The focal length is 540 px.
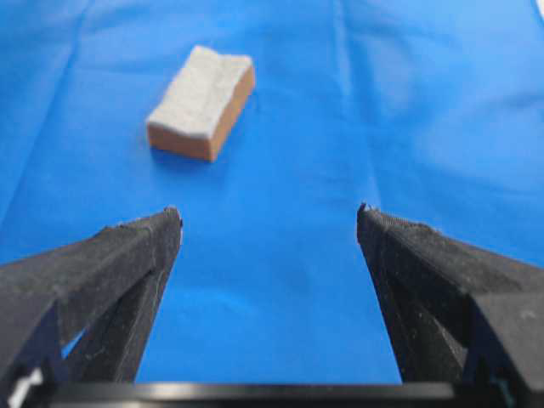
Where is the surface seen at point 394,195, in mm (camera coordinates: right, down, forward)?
(103, -3, 422)

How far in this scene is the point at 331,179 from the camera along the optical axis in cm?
43.2

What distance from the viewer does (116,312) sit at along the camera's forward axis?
13.6 cm

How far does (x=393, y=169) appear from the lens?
17.36 inches

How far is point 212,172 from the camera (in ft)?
1.42

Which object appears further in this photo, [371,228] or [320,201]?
[320,201]

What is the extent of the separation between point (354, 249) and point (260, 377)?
0.12 m

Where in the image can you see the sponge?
[202,102]

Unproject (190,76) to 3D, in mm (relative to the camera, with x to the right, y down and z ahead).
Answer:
(-62, -107, 467)

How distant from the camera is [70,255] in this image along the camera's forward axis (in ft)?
0.38

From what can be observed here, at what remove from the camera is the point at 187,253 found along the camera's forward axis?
379mm

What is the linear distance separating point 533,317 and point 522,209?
1.194 ft

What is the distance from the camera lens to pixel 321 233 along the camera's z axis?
396 mm

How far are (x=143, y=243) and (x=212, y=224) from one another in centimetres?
26.6

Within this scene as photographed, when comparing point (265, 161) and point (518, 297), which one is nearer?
point (518, 297)

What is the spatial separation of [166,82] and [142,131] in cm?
7.1

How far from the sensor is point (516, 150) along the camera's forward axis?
0.46 meters

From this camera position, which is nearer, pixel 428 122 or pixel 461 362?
pixel 461 362
